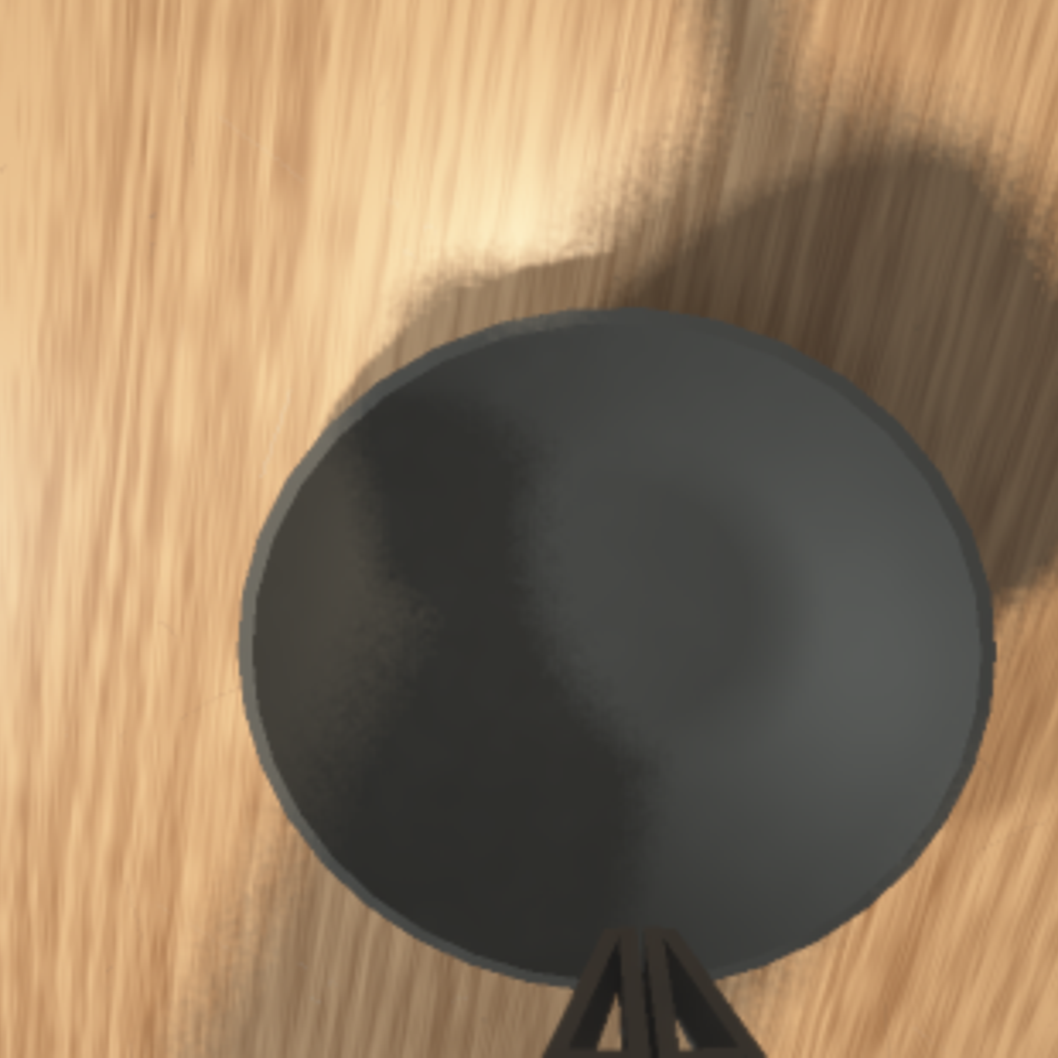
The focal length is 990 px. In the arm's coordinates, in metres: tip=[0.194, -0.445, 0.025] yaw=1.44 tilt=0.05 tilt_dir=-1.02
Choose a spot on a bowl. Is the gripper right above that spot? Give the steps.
Bowl: pixel (616, 643)
Where the gripper would land: (623, 595)
Offset right in the picture: about -0.001 m
Offset up in the picture: about -0.012 m
Picture right, in the arm's axes = (cos(yaw), sin(yaw)) = (cos(1.44), sin(1.44)) = (0.130, 0.991)
Picture up, in the arm's axes = (-sin(yaw), cos(yaw)) = (-0.991, 0.130)
Move = offset right * picture right + offset up * picture up = -0.001 * (0.130, 0.991) + (-0.012) * (-0.991, 0.130) = (0.012, -0.003) m
Target = tip + move = (0.194, -0.445) + (0.012, -0.003) = (0.206, -0.448) m
Distance to move = sqrt(0.012^2 + (-0.003)^2) = 0.012 m
Lined up (within 0.02 m)? 0.012 < 0.02, so yes
